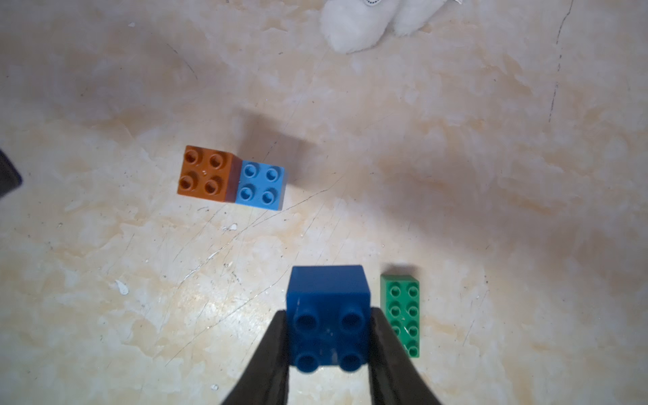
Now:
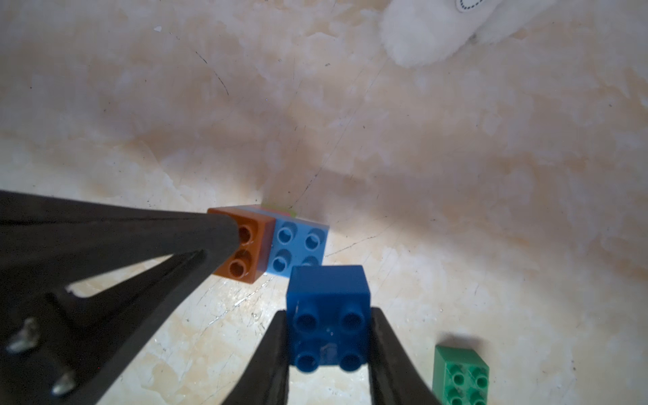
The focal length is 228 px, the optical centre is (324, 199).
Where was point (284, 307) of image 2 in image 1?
[252, 255]
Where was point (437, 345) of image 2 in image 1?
[382, 274]
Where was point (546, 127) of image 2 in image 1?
[451, 97]
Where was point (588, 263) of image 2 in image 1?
[490, 199]
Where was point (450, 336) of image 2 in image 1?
[391, 266]
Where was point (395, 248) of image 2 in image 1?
[343, 198]
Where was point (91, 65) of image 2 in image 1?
[68, 56]
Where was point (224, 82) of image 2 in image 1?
[193, 68]
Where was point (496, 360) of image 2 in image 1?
[429, 282]
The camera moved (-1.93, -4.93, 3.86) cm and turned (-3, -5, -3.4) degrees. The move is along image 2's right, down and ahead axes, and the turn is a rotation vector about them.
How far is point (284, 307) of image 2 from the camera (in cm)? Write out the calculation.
Same point in image 1: (252, 255)
Lens distortion: small, but non-square pixels can throw off triangulation
Depth ≈ 19.3 cm
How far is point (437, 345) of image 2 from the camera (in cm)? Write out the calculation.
Same point in image 1: (382, 274)
Lens distortion: small, but non-square pixels can throw off triangulation
Depth ≈ 18.6 cm
